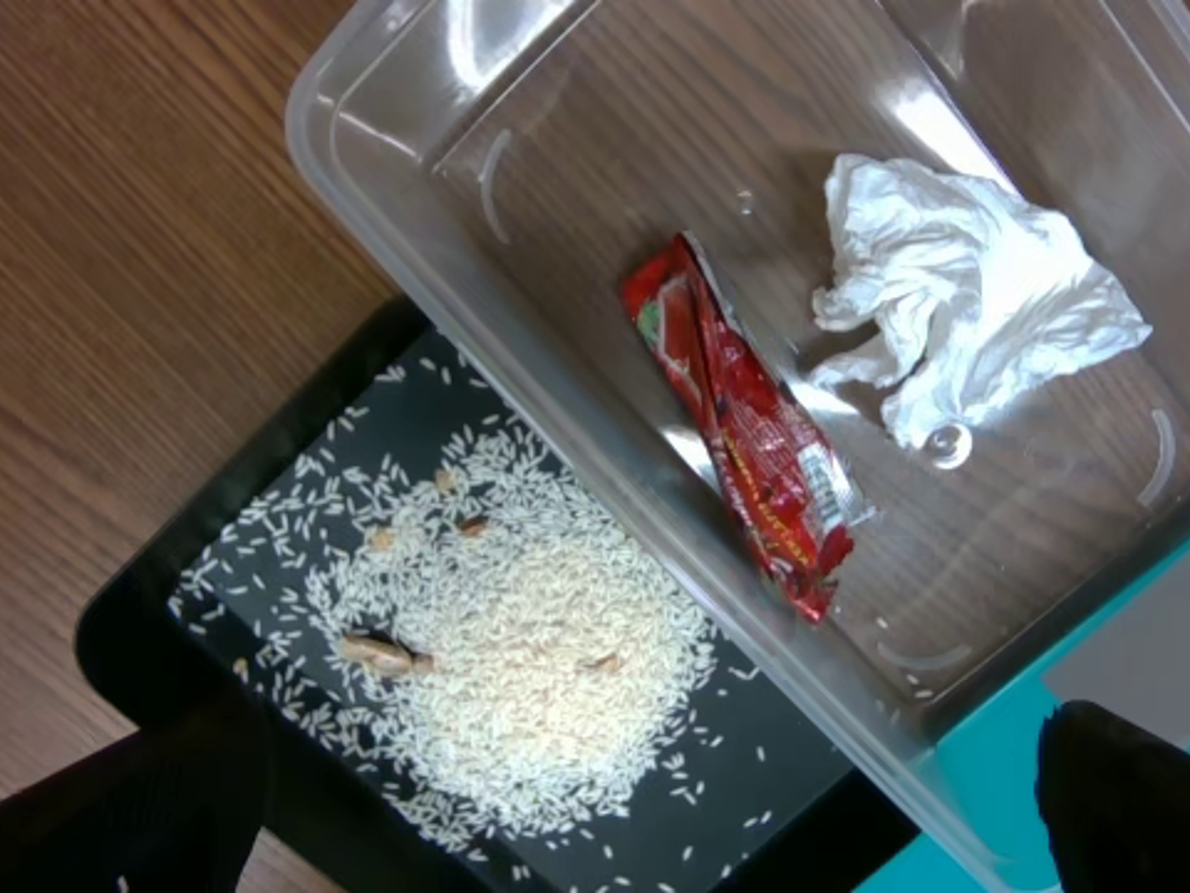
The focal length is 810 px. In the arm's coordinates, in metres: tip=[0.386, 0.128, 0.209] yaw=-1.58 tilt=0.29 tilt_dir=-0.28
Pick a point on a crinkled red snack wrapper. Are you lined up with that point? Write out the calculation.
Crinkled red snack wrapper: at (792, 497)
Spot straight below the gripper: (622, 491)
Offset right in the image: about 0.064 m
Offset up in the image: about -0.018 m
Image right, in the arm's axes = (cos(yaw), sin(yaw)) = (cos(-1.58), sin(-1.58)) = (-0.009, -1.000)
Image up, in the arm's axes = (-sin(yaw), cos(yaw)) = (1.000, -0.009)
Move = offset right * image right + offset up * image up = 0.064 * (-0.009, -1.000) + (-0.018) * (1.000, -0.009) = (-0.019, -0.064) m
Target = tip + move = (0.386, 0.128) + (-0.019, -0.064) = (0.367, 0.064) m
Distance to move = sqrt((-0.019)^2 + (-0.064)^2) = 0.067 m
Lined up (within 0.02 m)? 0.067 >= 0.02, so no
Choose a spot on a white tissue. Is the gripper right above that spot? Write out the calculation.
White tissue: at (980, 286)
Spot straight below the gripper: (622, 491)
Offset right in the image: about 0.111 m
Offset up in the image: about 0.057 m
Image right, in the arm's axes = (cos(yaw), sin(yaw)) = (cos(-1.58), sin(-1.58)) = (-0.009, -1.000)
Image up, in the arm's axes = (-sin(yaw), cos(yaw)) = (1.000, -0.009)
Move = offset right * image right + offset up * image up = 0.111 * (-0.009, -1.000) + 0.057 * (1.000, -0.009) = (0.056, -0.112) m
Target = tip + move = (0.386, 0.128) + (0.056, -0.112) = (0.442, 0.016) m
Distance to move = sqrt(0.056^2 + (-0.112)^2) = 0.125 m
Lined up (within 0.02 m)? 0.125 >= 0.02, so no
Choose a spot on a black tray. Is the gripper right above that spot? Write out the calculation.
Black tray: at (152, 666)
Spot straight below the gripper: (622, 491)
Offset right in the image: about -0.170 m
Offset up in the image: about -0.083 m
Image right, in the arm's axes = (cos(yaw), sin(yaw)) = (cos(-1.58), sin(-1.58)) = (-0.009, -1.000)
Image up, in the arm's axes = (-sin(yaw), cos(yaw)) = (1.000, -0.009)
Move = offset right * image right + offset up * image up = -0.170 * (-0.009, -1.000) + (-0.083) * (1.000, -0.009) = (-0.081, 0.171) m
Target = tip + move = (0.386, 0.128) + (-0.081, 0.171) = (0.305, 0.299) m
Distance to move = sqrt((-0.081)^2 + 0.171^2) = 0.189 m
Lined up (within 0.02 m)? 0.189 >= 0.02, so no
